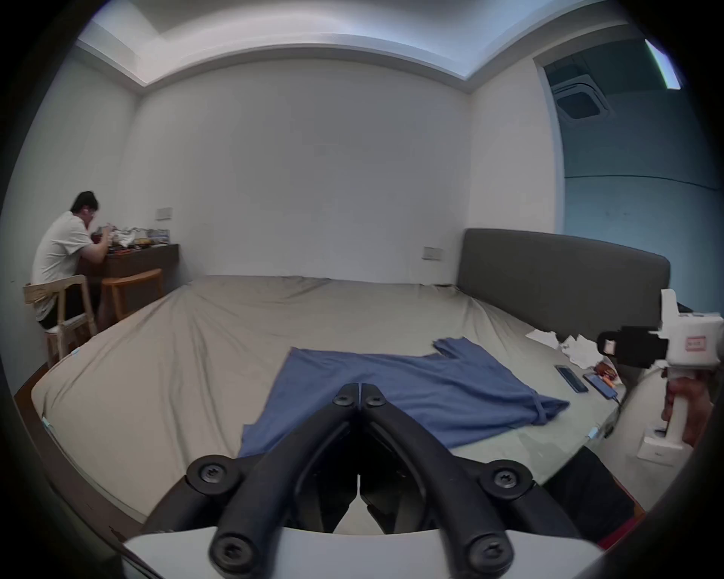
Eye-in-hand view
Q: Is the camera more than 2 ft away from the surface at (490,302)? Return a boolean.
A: True
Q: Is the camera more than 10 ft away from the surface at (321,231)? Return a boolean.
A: False
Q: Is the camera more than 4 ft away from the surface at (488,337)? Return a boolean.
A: False
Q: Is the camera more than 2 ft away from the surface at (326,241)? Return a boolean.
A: True
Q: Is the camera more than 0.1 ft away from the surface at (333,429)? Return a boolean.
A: True
